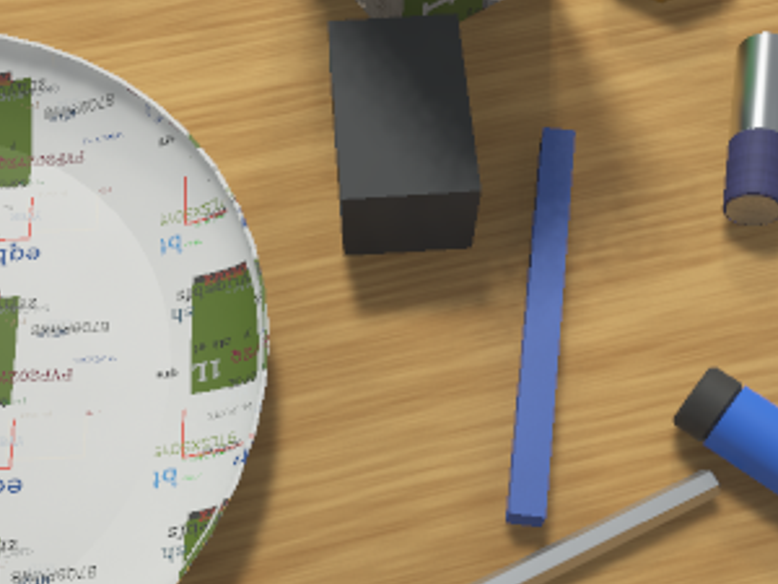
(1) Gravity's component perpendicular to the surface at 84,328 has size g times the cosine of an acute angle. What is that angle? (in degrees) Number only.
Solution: 0
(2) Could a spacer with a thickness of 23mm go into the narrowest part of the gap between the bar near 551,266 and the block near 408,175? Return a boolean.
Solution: False
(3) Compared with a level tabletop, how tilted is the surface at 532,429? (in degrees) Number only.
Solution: 1
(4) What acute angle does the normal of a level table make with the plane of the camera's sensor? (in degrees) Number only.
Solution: 61
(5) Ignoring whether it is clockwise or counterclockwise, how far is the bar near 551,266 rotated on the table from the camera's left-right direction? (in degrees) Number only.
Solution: 83
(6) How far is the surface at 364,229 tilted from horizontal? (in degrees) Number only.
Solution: 90
